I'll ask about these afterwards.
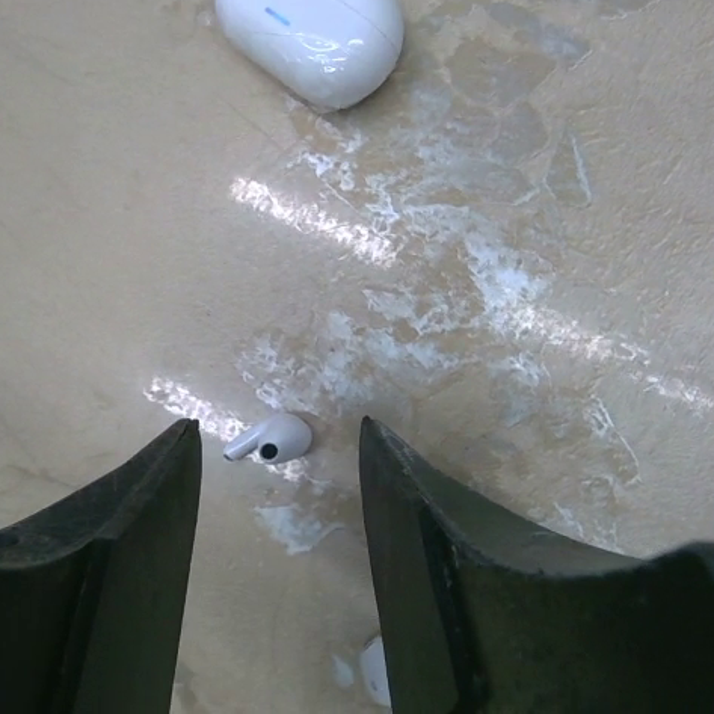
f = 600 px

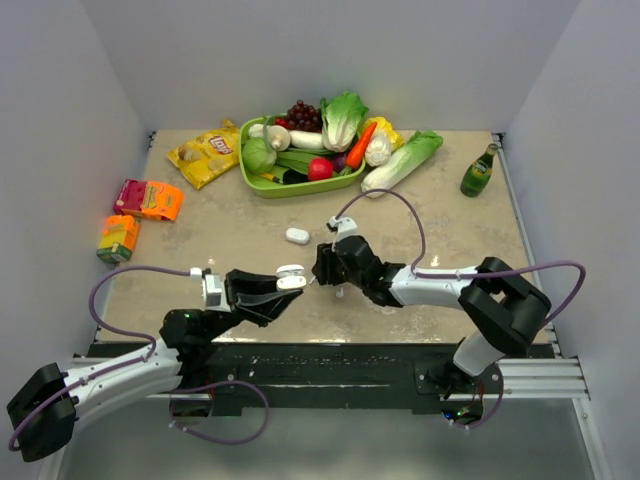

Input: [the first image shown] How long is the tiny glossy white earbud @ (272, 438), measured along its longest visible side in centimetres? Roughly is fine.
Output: around 3 centimetres
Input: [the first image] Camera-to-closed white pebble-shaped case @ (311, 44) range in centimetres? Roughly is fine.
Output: Roughly 17 centimetres.
